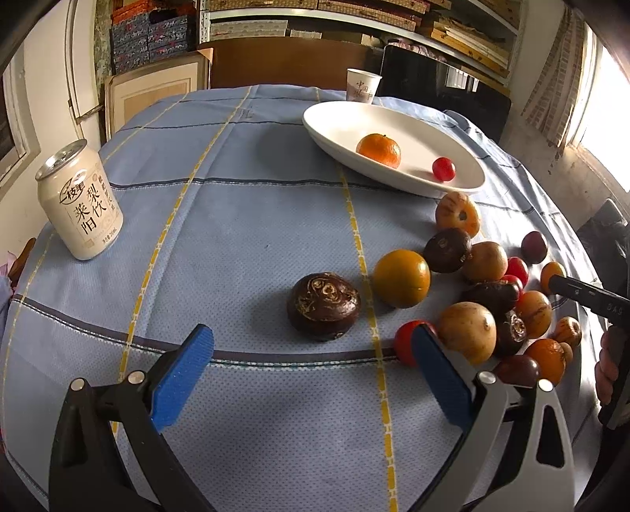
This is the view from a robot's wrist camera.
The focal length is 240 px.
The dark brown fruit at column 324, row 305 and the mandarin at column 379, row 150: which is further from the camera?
the mandarin
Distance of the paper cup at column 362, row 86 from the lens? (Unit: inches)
15.1in
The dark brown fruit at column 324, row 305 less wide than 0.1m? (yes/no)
yes
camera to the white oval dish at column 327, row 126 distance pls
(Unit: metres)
0.300m
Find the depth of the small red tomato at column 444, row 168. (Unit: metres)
0.246m
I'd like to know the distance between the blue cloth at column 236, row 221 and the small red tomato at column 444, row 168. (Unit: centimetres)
24.1cm
